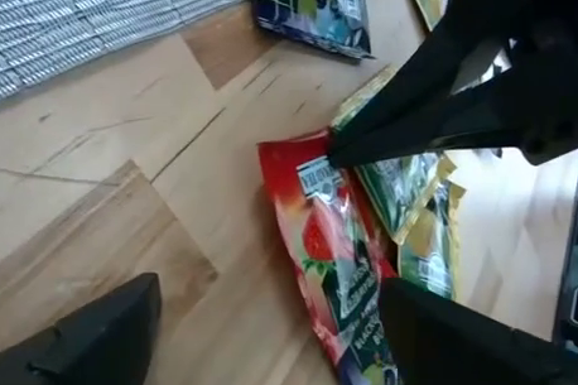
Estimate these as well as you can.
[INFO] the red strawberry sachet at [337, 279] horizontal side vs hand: right
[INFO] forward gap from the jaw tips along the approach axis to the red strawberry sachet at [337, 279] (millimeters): 40
